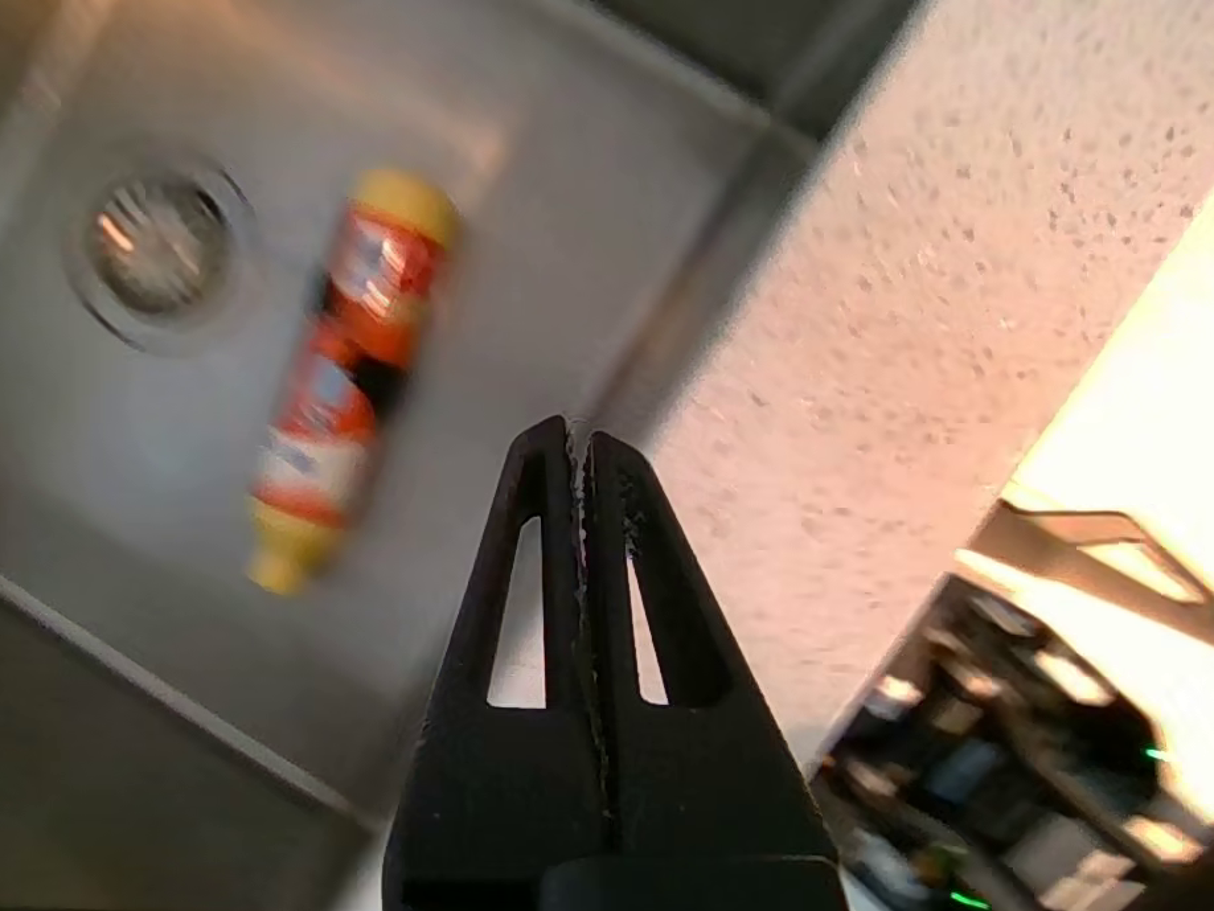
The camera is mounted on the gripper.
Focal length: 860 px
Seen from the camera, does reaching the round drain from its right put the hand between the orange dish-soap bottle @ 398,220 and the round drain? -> yes
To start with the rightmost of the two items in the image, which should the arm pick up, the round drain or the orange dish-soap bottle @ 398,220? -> the orange dish-soap bottle
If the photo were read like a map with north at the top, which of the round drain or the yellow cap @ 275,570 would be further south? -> the yellow cap
